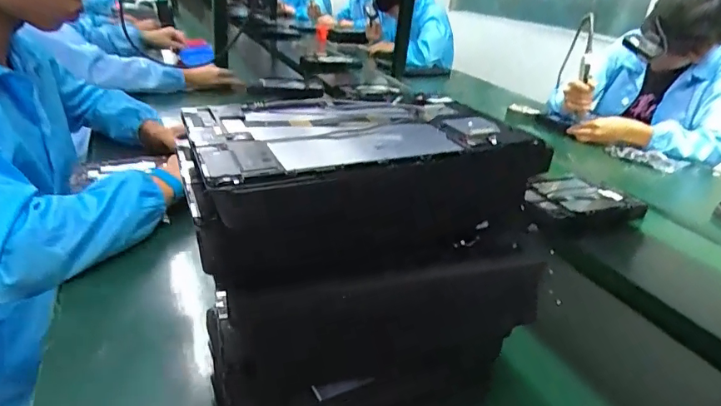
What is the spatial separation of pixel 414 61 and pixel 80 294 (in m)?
1.874

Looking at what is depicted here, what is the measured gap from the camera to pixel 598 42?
1598mm

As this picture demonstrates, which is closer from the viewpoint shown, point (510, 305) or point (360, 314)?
point (360, 314)

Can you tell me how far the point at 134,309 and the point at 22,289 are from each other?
0.160 m

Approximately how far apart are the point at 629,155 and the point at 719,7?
0.473 m

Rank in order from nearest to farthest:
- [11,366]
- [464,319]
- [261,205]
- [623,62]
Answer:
[261,205], [464,319], [11,366], [623,62]

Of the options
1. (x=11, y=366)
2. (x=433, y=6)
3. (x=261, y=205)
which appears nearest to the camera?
(x=261, y=205)

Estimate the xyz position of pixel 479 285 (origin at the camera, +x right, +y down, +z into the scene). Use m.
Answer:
(0.092, 0.064, 0.364)

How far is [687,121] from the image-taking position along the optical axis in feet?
4.843

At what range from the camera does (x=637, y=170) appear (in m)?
1.274

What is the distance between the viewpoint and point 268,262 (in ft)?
0.984

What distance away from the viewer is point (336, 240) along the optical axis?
12.00 inches

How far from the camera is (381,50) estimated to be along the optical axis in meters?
2.586

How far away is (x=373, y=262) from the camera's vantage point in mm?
328

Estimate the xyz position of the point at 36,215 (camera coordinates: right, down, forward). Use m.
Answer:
(-0.398, 0.015, 0.575)

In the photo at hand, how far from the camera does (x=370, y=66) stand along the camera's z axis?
107.19 inches

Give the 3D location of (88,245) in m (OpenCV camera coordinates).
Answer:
(-0.334, 0.053, 0.576)

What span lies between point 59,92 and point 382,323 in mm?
1050

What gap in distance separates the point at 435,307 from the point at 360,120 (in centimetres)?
15.9

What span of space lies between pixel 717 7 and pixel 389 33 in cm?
147.4

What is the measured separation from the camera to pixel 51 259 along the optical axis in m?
0.573

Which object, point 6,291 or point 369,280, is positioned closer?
point 369,280

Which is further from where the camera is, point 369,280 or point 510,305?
point 510,305
